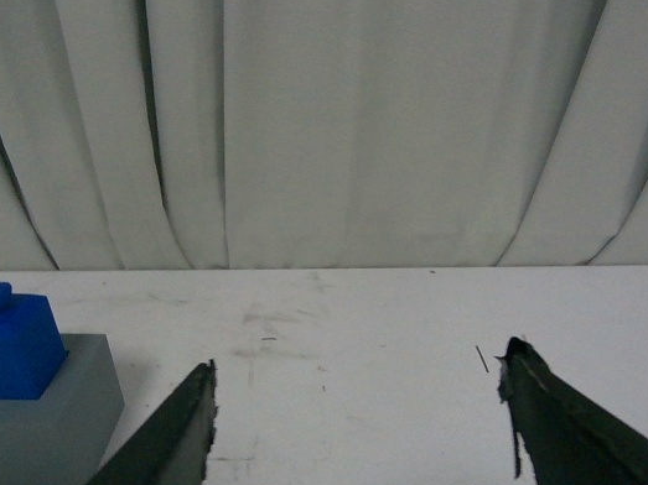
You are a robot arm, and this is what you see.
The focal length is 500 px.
- Is pixel (191,428) less than 4 cm away from where the picture was taken?
1: No 2: Yes
- 1
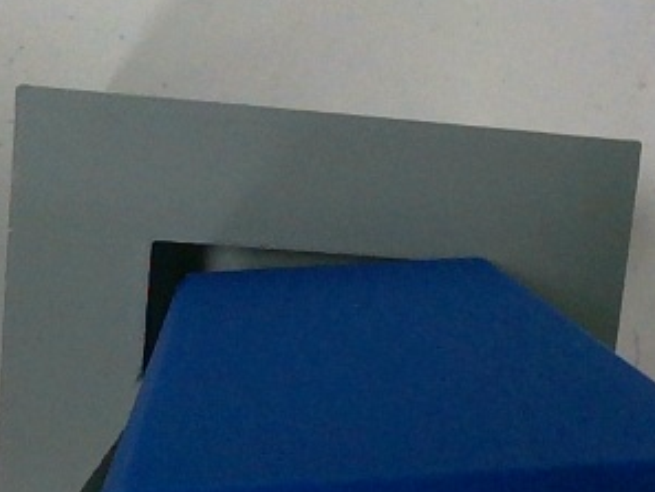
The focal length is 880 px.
- Is pixel (428,129) less than 30 cm away from where the picture was taken?
1: No 2: Yes
- 2
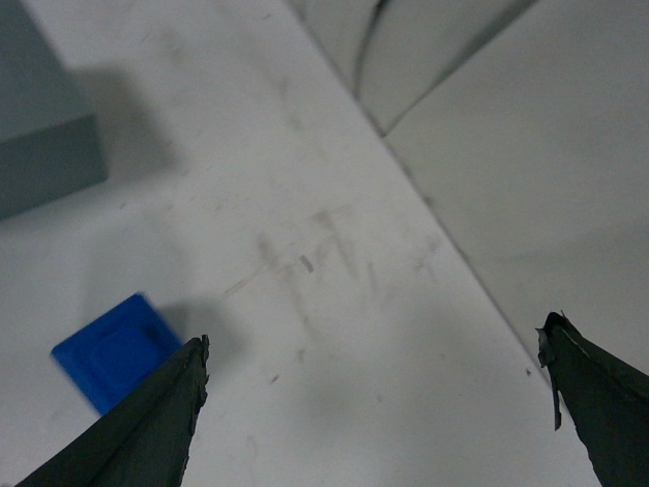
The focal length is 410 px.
- Is pixel (329,285) less than 40 cm away from where the picture was taken?
1: No 2: Yes
- 2
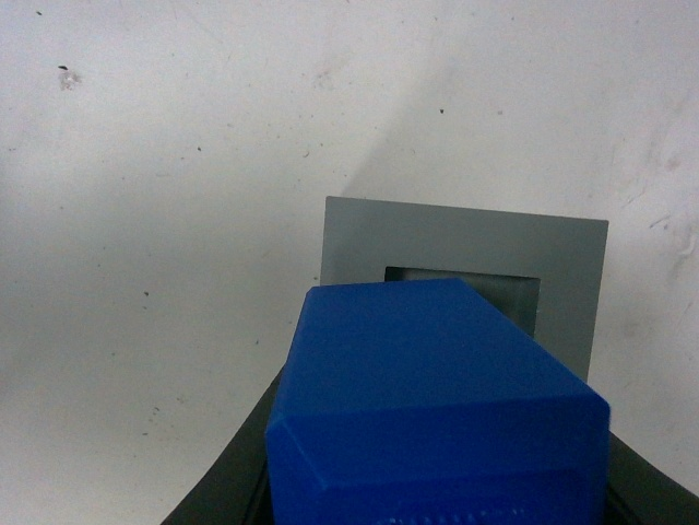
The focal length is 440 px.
- Is pixel (67,278) less than 45 cm away from where the picture was taken?
1: No 2: Yes
- 2
